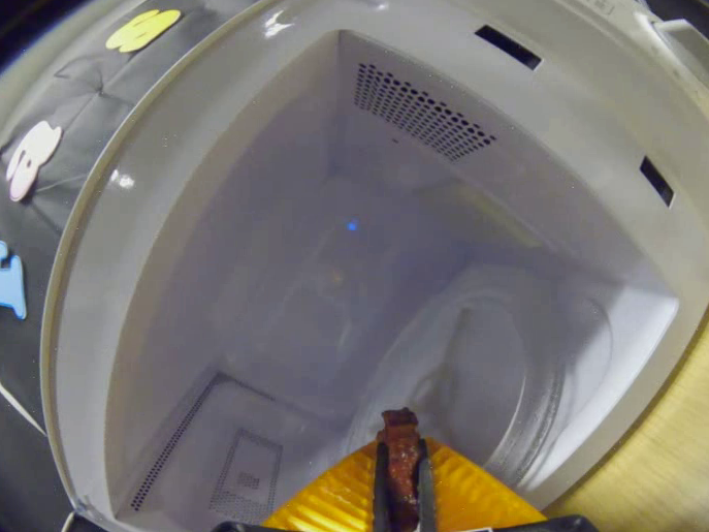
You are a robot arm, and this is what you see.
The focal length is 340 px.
Find the distance between the surface at (656, 223) and the camera.
[A] 0.102 metres
[B] 0.048 metres
Answer: [A]
Quick one: depth of the surface at (618, 217)?
[A] 0.216 metres
[B] 0.054 metres
[C] 0.108 metres
Answer: [C]
What is the distance between the camera and the surface at (447, 470)?
[A] 0.165 metres
[B] 0.092 metres
[C] 0.051 metres
Answer: [B]
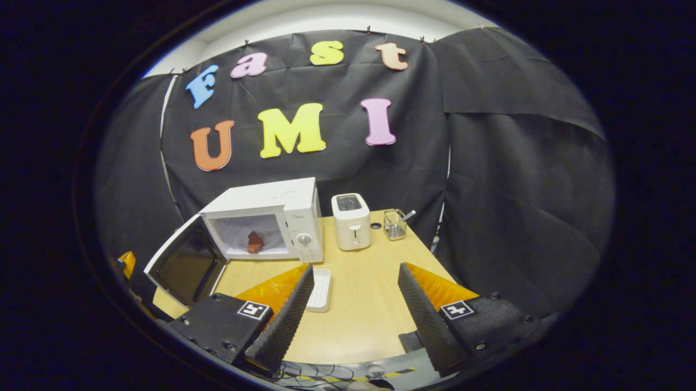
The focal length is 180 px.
Find the distance between the surface at (280, 119) and the camera.
[A] 7.569 metres
[B] 0.795 metres
[C] 1.685 metres
[D] 3.571 metres
Answer: [B]
Quick one: depth of the surface at (415, 126)?
[A] 1.312 metres
[B] 1.964 metres
[C] 0.876 metres
[D] 2.941 metres
Answer: [C]
What is the distance between the camera and the surface at (230, 166)?
[A] 0.814 metres
[B] 1.182 metres
Answer: [A]
